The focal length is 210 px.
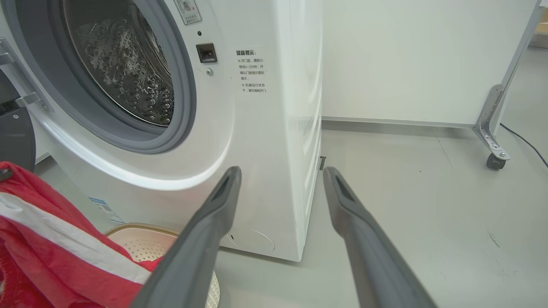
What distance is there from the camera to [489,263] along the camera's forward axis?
17.08 inches

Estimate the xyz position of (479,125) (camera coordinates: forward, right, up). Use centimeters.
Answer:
(71.8, 73.6, 9.3)

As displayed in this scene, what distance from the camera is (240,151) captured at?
296 mm

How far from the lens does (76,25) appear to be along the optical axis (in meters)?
0.38

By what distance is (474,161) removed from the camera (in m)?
0.69

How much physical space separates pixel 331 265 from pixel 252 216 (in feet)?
0.77

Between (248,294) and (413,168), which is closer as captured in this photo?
(248,294)

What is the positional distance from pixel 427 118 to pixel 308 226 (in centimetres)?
61.1

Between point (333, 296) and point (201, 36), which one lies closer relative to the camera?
point (201, 36)

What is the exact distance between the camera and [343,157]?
778mm

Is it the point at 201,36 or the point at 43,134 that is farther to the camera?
the point at 43,134

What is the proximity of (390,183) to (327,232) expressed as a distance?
0.28 m

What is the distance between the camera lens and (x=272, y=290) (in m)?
0.44

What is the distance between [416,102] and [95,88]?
0.93 m

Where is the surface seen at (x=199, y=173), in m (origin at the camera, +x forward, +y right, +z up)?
(0.373, -0.128, -0.038)

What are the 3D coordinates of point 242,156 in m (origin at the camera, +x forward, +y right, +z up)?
(0.302, -0.041, -0.007)

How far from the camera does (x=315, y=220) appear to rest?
22.60 inches

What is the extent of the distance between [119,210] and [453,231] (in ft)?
2.77

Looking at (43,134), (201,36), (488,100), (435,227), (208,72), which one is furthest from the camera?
(488,100)

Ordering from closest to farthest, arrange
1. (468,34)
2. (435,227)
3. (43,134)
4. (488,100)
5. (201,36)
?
(201,36) → (43,134) → (435,227) → (468,34) → (488,100)

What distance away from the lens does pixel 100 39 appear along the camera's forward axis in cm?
43.8

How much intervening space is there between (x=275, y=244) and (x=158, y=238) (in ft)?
0.82

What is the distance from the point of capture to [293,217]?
0.36 metres
